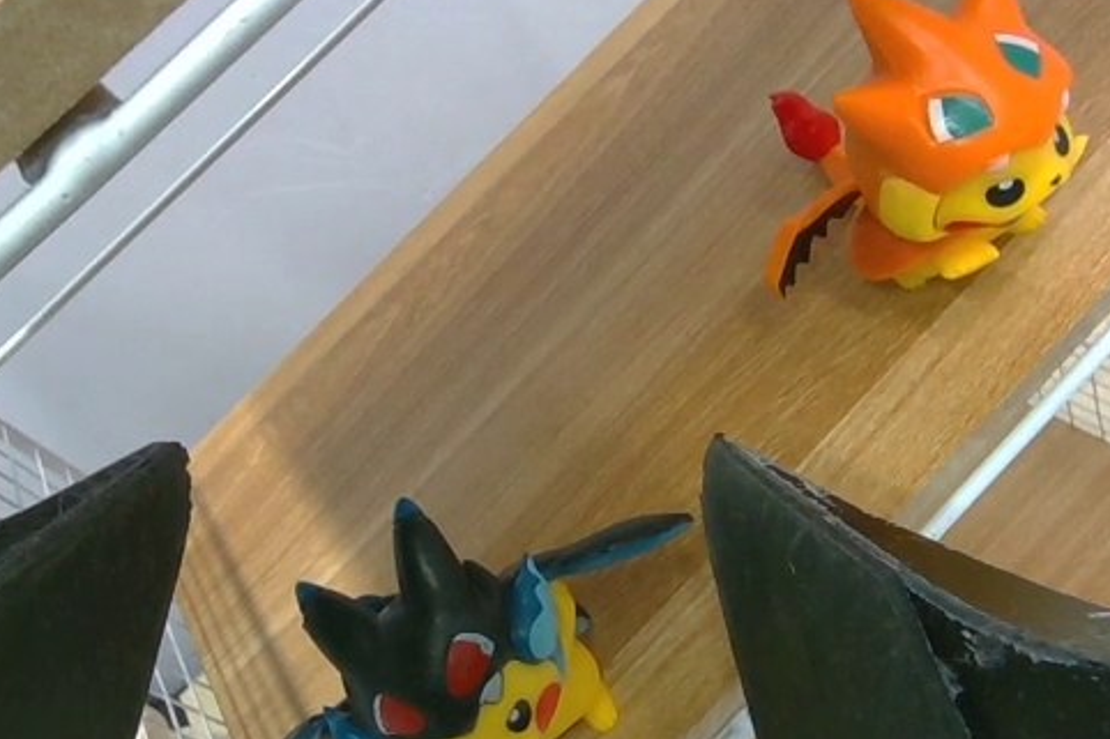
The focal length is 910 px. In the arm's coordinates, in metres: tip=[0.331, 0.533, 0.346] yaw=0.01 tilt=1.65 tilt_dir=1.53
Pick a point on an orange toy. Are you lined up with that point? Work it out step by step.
Orange toy: at (938, 155)
Where the gripper would land if it went straight down: (541, 569)
Gap right in the picture ≈ 0.096 m
Gap up in the picture ≈ 0.060 m
Picture right, in the arm's axes = (cos(yaw), sin(yaw)) = (cos(0.01), sin(0.01)) = (1.000, 0.010)
Picture up, in the arm's axes = (-sin(yaw), cos(yaw)) = (-0.010, 1.000)
Move = gap right × picture right + gap up × picture up = 0.096 × (1.000, 0.010) + 0.060 × (-0.010, 1.000) = (0.095, 0.061) m
New position = tip + move = (0.331, 0.533) + (0.095, 0.061) = (0.426, 0.594) m
Distance to move = √(0.095² + 0.061²) = 0.113 m
Lined up (within 0.02 m)? 0.113 ≥ 0.02, so no
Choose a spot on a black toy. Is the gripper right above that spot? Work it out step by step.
Black toy: at (452, 673)
Where the gripper would land if it went straight down: (541, 569)
Gap right in the picture ≈ -0.015 m
Gap up in the picture ≈ -0.020 m
Picture right, in the arm's axes = (cos(yaw), sin(yaw)) = (cos(0.01), sin(0.01)) = (1.000, 0.010)
Picture up, in the arm's axes = (-sin(yaw), cos(yaw)) = (-0.010, 1.000)
Move = gap right × picture right + gap up × picture up = -0.015 × (1.000, 0.010) + (-0.020) × (-0.010, 1.000) = (-0.015, -0.020) m
New position = tip + move = (0.331, 0.533) + (-0.015, -0.020) = (0.316, 0.513) m
Distance to move = √((-0.015)² + (-0.020)²) = 0.025 m
Lined up (within 0.02 m)? 0.025 ≥ 0.02, so no
